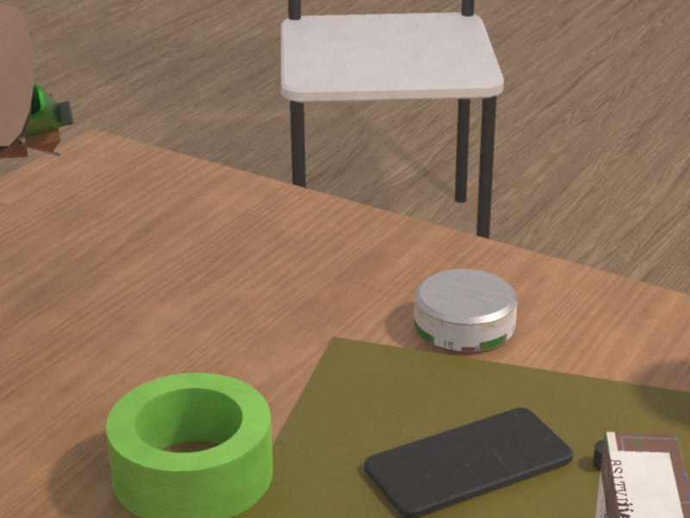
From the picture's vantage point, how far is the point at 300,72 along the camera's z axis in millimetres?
2732

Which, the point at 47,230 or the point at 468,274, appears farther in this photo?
the point at 47,230

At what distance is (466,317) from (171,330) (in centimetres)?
25.0

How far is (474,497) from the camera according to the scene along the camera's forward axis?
3.151 feet

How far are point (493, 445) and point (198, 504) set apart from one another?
8.72 inches

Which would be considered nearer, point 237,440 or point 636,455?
point 636,455

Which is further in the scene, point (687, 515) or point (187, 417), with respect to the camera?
point (187, 417)

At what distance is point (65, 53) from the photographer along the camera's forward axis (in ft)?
13.379

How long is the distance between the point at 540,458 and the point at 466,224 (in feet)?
7.124

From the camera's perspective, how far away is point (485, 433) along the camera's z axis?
101.0 cm

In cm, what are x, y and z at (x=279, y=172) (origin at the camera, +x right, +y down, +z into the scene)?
(-16.1, -21.4, 337.9)

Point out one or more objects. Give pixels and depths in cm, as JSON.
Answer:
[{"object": "can", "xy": [465, 311], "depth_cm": 111.1}]

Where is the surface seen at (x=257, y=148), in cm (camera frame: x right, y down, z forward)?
(-22.4, -28.3, 350.1)

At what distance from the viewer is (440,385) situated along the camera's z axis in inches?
42.46

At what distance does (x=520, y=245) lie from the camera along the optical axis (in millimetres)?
3051

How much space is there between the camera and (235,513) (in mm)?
945

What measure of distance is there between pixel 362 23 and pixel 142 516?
2.145 meters

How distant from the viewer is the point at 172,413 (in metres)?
1.002
